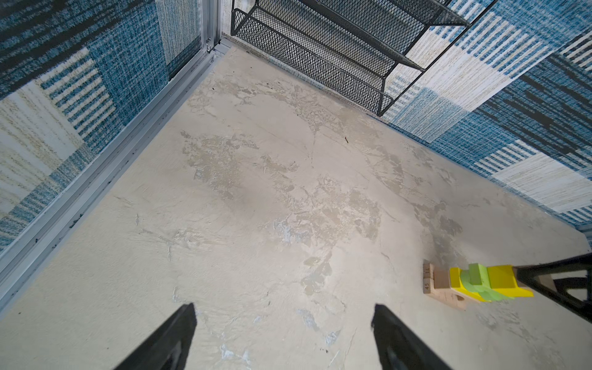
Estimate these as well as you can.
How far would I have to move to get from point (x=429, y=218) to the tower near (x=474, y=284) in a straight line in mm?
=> About 156 mm
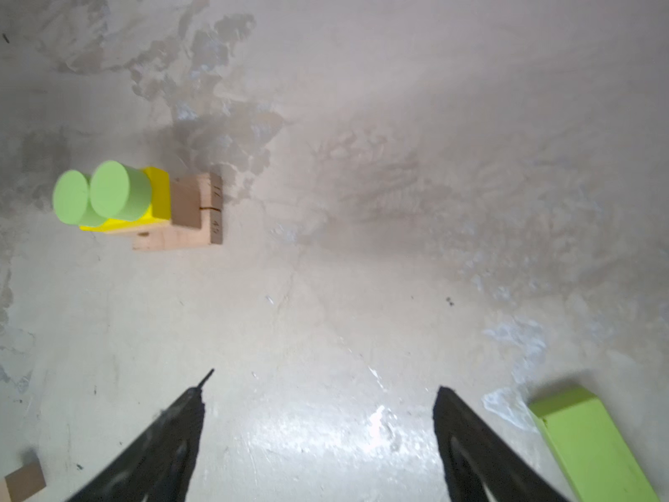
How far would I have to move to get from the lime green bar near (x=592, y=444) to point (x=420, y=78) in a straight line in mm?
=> About 213 mm
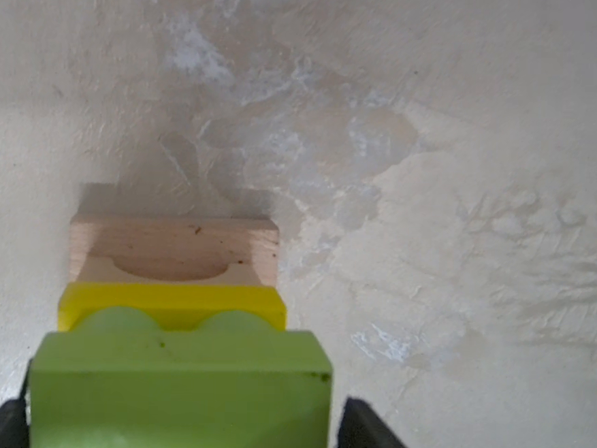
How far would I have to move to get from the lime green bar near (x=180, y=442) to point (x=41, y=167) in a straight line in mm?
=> About 111 mm
